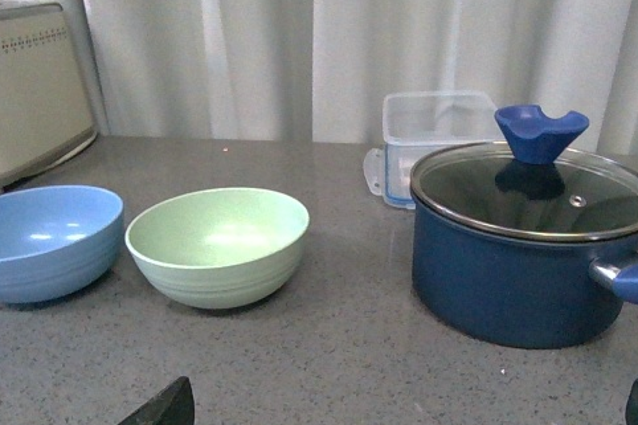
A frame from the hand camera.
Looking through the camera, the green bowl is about 441 millimeters away.
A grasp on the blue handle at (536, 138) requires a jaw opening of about 46 millimeters.
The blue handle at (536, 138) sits 336 millimeters from the camera.
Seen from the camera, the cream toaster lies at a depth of 573 millimeters.
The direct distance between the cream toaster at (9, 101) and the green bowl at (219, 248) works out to 341 millimeters.
